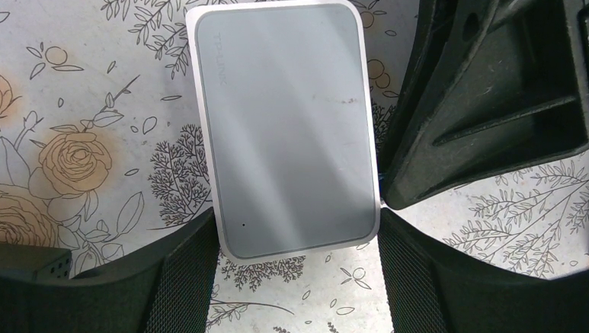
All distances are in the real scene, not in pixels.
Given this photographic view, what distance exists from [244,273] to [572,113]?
14.9cm

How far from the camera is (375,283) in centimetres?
17.2

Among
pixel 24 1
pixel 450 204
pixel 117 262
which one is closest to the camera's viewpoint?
pixel 117 262

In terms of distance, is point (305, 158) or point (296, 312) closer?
point (305, 158)

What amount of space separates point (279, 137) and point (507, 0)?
87 millimetres

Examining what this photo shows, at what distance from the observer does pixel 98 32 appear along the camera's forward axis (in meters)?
0.14

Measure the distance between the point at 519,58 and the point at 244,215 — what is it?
0.12 m

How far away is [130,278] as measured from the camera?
2.78 inches

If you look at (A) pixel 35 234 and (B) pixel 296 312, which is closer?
(A) pixel 35 234

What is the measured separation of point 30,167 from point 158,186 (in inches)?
1.98

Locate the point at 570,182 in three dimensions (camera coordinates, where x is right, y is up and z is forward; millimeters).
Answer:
(169, -10, 192)

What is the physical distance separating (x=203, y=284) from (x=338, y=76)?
0.310ft

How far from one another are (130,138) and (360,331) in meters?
0.15

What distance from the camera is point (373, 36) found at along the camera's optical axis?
16.1 cm

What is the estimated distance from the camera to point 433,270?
0.08m

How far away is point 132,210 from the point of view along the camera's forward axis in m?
0.15

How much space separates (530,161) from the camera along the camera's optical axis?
4.87 inches

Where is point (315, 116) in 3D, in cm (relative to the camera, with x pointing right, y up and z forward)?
(0.8, 2.0, 13.2)

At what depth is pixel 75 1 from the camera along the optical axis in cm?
13.7

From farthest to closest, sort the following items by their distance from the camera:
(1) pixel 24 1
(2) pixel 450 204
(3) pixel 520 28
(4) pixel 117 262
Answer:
1. (2) pixel 450 204
2. (1) pixel 24 1
3. (3) pixel 520 28
4. (4) pixel 117 262

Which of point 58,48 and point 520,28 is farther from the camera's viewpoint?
point 58,48

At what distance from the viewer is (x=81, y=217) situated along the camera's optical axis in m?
0.14

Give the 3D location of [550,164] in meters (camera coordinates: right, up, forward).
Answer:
(0.153, 0.001, 0.188)
